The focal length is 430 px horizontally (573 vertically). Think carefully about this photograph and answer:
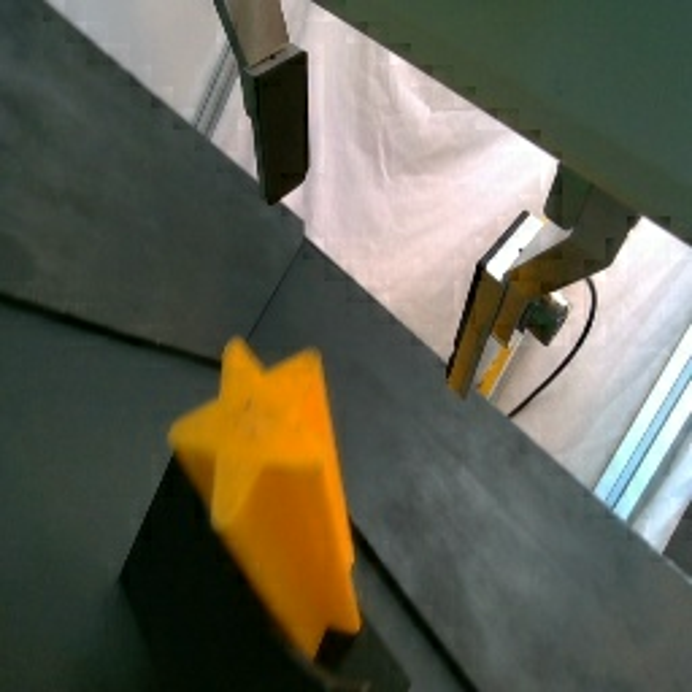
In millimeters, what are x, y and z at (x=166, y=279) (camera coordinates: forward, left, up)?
(436, 177, 54)

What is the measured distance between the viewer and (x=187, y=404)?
1.282ft

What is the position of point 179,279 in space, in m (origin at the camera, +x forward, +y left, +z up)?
(0.451, 0.169, 0.055)

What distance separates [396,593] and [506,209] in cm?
45.9

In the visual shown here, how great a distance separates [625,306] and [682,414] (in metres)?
0.121

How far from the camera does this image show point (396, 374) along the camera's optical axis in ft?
1.649

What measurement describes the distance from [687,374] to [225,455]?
533 mm

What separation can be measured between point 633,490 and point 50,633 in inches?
20.35

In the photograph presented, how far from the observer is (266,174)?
14.5 centimetres

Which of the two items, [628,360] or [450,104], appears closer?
[628,360]

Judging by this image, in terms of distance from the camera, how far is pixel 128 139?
16.39 inches

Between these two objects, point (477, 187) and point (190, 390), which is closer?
point (190, 390)

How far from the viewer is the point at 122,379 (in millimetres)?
351

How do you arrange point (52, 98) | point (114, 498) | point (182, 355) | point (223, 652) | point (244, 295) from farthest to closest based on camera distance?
1. point (244, 295)
2. point (182, 355)
3. point (52, 98)
4. point (114, 498)
5. point (223, 652)

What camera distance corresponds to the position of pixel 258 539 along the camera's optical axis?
0.140m

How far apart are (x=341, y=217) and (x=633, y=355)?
1.540ft

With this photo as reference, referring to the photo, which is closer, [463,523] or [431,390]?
[463,523]

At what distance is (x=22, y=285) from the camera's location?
325 millimetres

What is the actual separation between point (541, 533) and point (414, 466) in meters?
0.126

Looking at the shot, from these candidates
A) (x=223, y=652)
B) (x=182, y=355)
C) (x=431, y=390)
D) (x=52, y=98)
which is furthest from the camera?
(x=431, y=390)

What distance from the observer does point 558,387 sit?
1.778 feet

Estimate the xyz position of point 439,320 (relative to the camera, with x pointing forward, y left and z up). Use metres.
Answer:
(0.635, -0.152, 0.032)

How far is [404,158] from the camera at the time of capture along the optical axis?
0.725 metres
